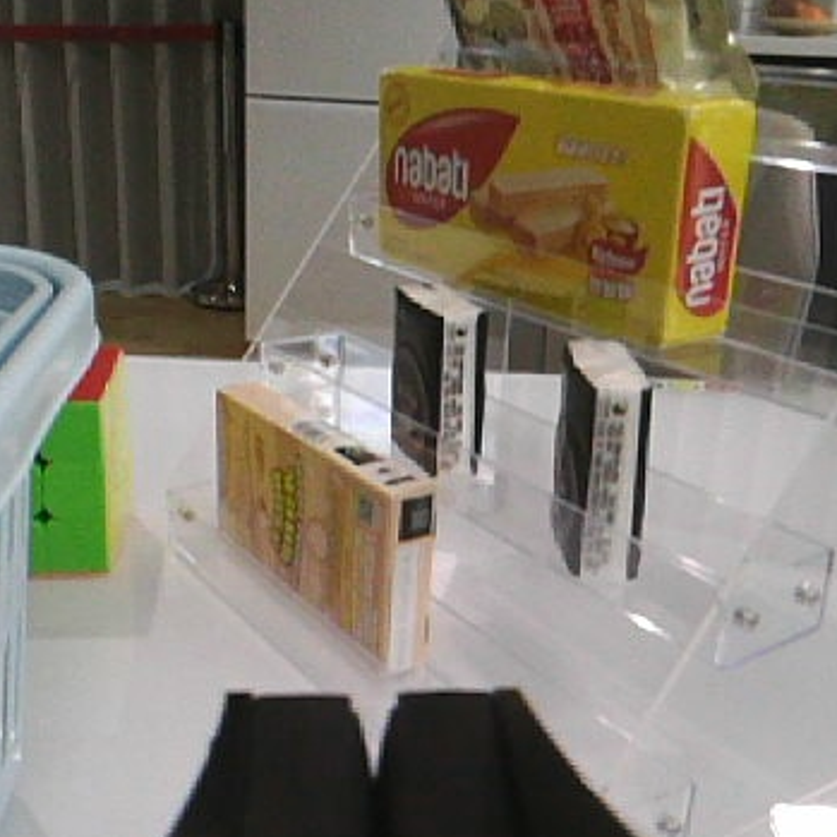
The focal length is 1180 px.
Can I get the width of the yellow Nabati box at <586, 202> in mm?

92 mm.

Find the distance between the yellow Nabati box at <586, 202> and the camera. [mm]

474 mm.

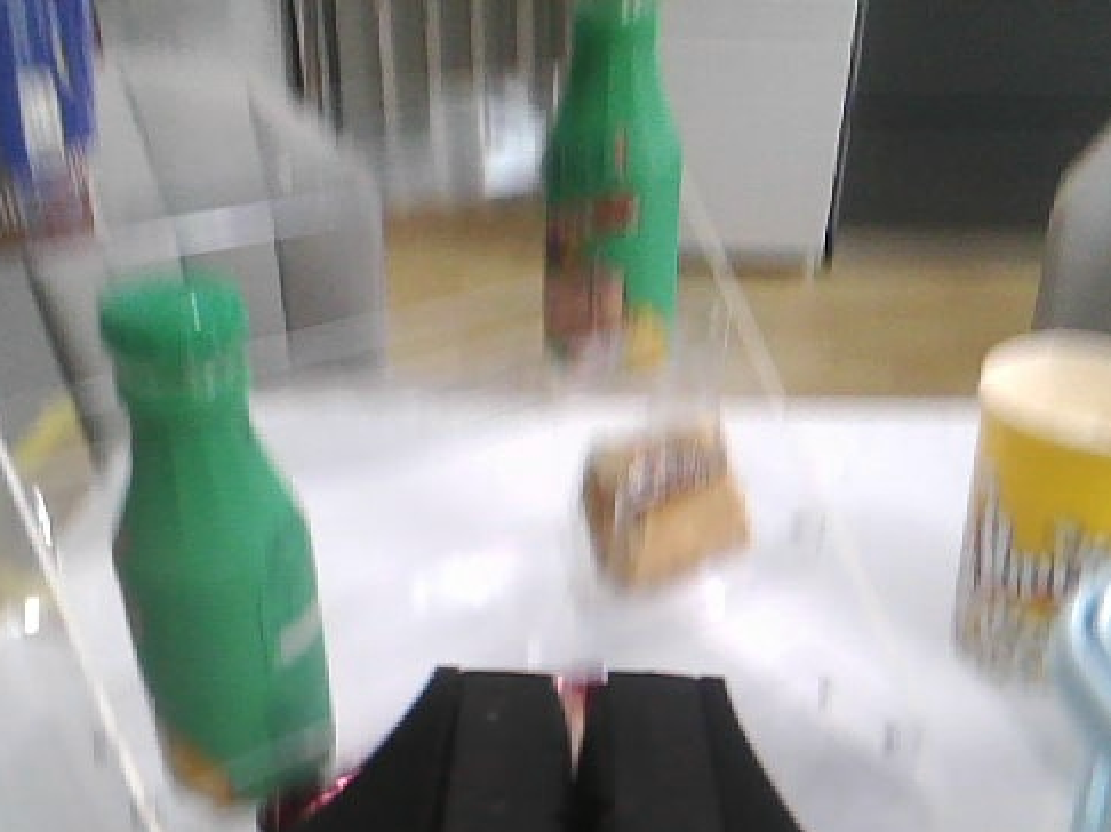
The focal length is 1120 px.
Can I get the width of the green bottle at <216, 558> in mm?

61 mm.

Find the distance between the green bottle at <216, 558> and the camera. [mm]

366 mm.

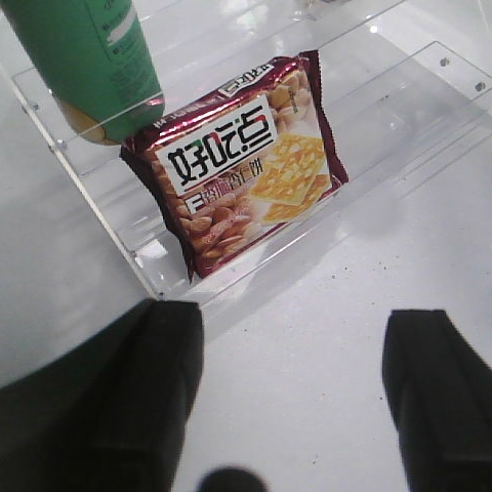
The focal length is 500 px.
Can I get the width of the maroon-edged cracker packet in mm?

134 mm.

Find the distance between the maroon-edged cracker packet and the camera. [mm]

333 mm.

